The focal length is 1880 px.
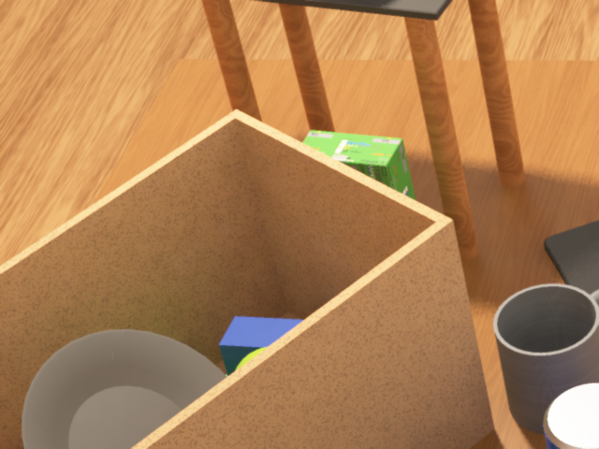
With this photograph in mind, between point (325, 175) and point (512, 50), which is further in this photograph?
point (512, 50)

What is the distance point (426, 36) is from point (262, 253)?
0.803ft

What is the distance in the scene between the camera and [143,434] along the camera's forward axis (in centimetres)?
145.8

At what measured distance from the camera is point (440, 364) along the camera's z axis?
145.7cm

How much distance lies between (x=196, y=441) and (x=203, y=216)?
12.63 inches

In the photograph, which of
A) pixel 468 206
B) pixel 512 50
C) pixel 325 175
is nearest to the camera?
pixel 325 175

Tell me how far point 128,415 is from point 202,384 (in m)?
0.066

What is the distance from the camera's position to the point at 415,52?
157.6cm

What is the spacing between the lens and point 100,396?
1462mm

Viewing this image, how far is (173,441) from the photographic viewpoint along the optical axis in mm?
1293

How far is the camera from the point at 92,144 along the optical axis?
10.107 ft

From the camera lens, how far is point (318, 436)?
139.3 centimetres

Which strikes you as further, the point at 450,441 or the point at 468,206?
the point at 468,206

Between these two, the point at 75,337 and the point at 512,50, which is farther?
the point at 512,50

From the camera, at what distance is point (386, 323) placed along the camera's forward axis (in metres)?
1.396

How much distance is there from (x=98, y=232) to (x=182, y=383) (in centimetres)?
14.0

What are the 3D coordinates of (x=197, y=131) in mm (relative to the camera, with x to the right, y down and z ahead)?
(-107, -97, 1963)

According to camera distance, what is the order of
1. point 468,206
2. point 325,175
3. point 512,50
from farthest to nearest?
1. point 512,50
2. point 468,206
3. point 325,175

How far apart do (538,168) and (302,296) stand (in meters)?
0.286

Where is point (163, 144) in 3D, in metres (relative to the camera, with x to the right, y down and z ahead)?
(-0.141, -0.083, 1.957)

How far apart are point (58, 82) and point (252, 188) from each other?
5.563ft

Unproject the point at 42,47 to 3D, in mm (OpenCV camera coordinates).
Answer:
(-458, -316, 3358)

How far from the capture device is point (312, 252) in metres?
1.597
